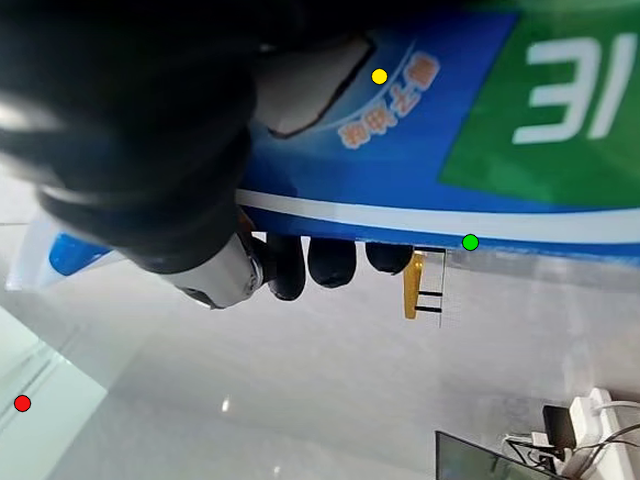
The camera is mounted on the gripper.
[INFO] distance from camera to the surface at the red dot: 1.527 m
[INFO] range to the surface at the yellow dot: 0.079 m
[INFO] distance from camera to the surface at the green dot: 0.084 m
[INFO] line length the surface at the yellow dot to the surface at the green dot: 0.043 m
